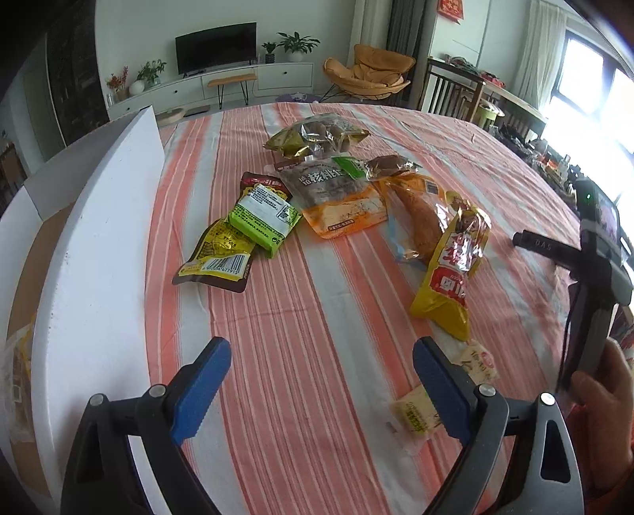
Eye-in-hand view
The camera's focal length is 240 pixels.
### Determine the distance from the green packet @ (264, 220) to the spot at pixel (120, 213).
approximately 0.128 metres

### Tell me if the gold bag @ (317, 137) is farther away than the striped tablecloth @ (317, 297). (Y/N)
Y

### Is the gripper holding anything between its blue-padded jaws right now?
No, the jaws are open and nothing is held between them.

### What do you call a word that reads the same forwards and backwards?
A palindrome

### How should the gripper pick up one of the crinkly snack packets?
Pinch it gently by an edge so the contents don't get crushed and the packet doesn't burst.

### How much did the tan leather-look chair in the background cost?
I can't tell its price from the photo.

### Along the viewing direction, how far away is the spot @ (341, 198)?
approximately 0.242 metres

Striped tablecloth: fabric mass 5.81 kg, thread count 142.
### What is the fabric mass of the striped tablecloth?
5.81 kg

